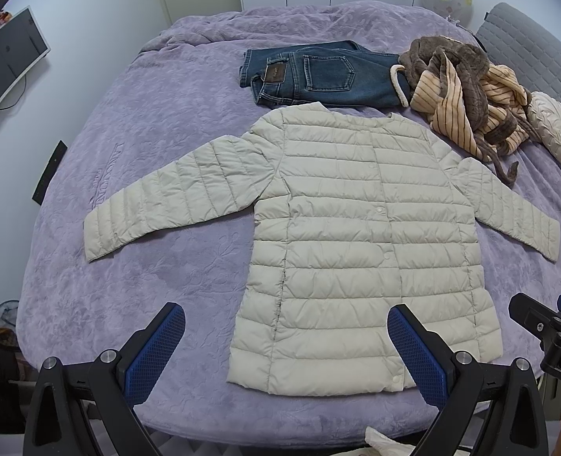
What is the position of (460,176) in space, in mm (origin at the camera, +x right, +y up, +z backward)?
(378, 112, -400)

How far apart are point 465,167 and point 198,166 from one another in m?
0.564

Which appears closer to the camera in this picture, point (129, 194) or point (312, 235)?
point (312, 235)

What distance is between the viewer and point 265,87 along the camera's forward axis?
20.16 inches

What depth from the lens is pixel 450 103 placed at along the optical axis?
414 millimetres

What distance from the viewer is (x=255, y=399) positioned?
265mm

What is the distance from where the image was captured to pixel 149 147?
1.618 feet

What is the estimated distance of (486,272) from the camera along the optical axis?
0.331 m

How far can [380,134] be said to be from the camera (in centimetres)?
45.4

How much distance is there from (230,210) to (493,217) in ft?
1.760

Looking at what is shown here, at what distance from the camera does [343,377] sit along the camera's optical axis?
0.836ft

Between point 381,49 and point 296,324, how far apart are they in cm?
82.0

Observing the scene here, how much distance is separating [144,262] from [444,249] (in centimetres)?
51.3

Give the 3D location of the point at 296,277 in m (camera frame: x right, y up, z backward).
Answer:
(0.022, -0.068, -0.329)

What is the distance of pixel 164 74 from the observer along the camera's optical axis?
0.670 metres

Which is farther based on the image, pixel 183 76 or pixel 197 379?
pixel 183 76

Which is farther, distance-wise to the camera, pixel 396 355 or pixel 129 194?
pixel 129 194
